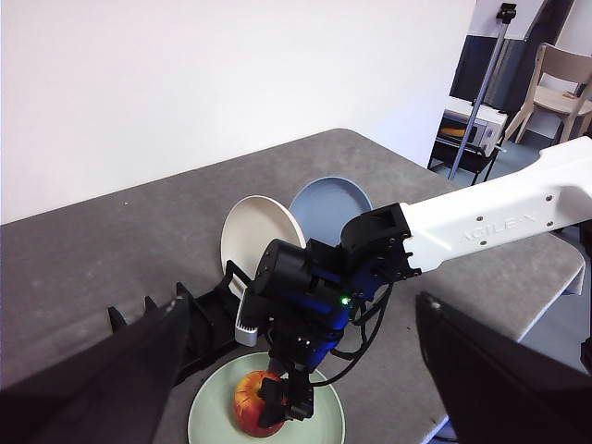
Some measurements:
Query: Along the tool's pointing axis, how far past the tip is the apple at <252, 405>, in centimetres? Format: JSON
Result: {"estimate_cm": 28.3}
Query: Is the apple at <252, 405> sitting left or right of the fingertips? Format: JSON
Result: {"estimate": "left"}
